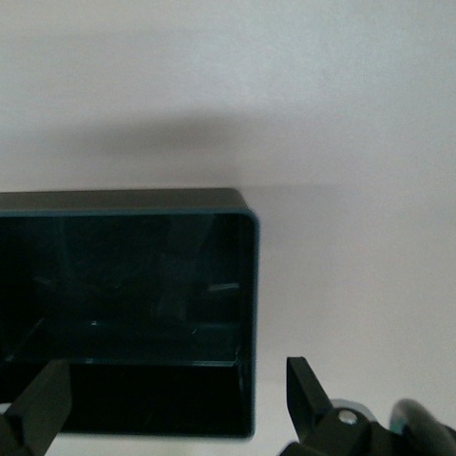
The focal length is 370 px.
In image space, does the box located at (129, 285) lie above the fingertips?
Yes.

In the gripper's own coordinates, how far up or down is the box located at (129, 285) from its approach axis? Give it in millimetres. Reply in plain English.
The gripper's vertical error to the box located at (129, 285), expressed in its own frame, is 34 millimeters down.

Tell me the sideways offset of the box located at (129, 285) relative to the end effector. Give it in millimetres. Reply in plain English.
The arm's lateral step to align the jaws with the box located at (129, 285) is 71 millimeters to the left.

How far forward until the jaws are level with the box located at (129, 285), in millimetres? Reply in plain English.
The along-axis distance from the fingertips to the box located at (129, 285) works out to 256 millimeters.

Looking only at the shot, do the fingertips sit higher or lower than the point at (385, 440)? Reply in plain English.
The fingertips are higher in the shot.

